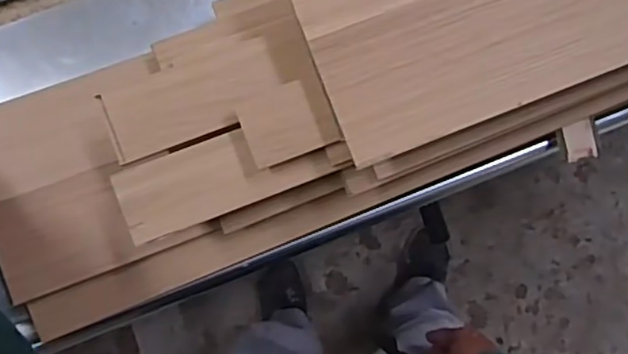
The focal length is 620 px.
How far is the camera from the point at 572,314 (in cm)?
142.0

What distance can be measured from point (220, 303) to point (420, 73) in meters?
1.047

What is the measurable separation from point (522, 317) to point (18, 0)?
1236 mm

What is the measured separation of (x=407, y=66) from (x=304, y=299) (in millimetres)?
1007

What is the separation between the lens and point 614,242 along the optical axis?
57.15 inches

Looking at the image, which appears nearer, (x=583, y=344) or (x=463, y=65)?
(x=463, y=65)

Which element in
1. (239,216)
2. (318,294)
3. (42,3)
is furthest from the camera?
(318,294)

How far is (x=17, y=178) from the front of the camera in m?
0.500

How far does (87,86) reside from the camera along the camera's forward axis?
50.8 cm

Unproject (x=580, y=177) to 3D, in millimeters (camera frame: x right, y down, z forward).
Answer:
(624, 1, 1448)

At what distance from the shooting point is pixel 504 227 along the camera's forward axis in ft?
4.666

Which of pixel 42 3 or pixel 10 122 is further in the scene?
pixel 42 3

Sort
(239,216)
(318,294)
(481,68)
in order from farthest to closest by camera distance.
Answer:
(318,294), (239,216), (481,68)

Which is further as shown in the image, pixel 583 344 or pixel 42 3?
pixel 583 344

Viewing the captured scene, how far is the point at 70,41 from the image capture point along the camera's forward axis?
544 millimetres

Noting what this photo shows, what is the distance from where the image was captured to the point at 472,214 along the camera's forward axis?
1.411 metres

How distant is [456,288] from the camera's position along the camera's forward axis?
4.592 feet

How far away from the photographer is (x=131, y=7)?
54.9cm

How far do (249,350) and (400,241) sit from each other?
658 millimetres

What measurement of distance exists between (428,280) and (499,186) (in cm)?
31.3

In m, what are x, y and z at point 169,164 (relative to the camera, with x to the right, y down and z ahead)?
(-0.105, -0.009, 0.450)

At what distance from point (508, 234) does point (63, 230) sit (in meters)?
1.131

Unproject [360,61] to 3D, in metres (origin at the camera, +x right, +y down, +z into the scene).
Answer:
(0.031, -0.078, 0.417)
